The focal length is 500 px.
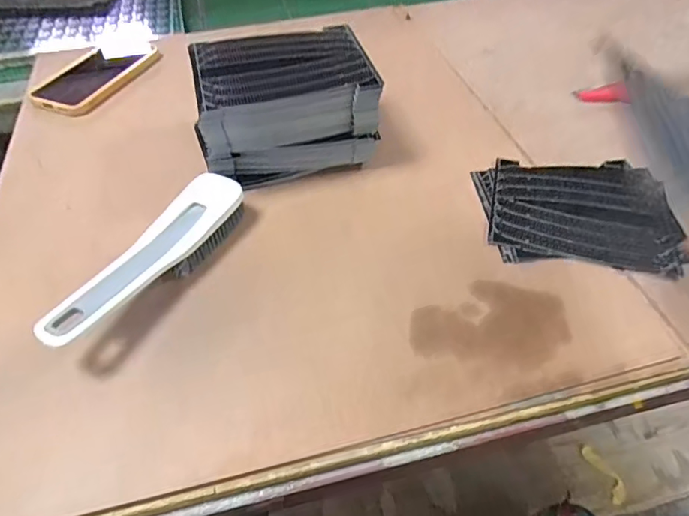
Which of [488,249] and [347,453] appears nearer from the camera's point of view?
[347,453]

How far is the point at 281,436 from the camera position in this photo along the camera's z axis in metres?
0.33

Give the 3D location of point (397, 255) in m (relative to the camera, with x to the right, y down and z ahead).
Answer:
(0.046, -0.002, 0.434)

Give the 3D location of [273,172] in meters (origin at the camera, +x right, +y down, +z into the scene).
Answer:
(-0.070, -0.085, 0.498)

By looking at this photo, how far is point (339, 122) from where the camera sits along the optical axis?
467 millimetres

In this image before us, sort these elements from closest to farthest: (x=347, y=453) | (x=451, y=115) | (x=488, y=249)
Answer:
1. (x=347, y=453)
2. (x=488, y=249)
3. (x=451, y=115)

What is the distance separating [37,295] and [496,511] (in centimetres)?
71.4

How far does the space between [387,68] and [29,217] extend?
1.458 ft

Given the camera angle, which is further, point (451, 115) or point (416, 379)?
point (451, 115)

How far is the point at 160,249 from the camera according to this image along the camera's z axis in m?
0.40

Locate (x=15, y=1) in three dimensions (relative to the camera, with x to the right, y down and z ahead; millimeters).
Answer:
(-544, -423, 829)

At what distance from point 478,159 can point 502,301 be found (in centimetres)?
17.9

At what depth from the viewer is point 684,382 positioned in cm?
37.2

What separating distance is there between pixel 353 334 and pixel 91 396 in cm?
18.8

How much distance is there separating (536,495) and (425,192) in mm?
571

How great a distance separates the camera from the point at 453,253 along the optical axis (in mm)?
435

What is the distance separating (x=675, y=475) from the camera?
2.615 ft

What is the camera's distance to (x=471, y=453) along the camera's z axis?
80.9cm

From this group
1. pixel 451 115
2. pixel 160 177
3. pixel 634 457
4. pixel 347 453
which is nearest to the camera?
pixel 347 453

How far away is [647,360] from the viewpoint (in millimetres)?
365

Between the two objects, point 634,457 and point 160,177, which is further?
point 634,457

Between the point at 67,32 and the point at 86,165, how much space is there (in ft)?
1.36

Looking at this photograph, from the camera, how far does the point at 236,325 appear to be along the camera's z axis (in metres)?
0.39
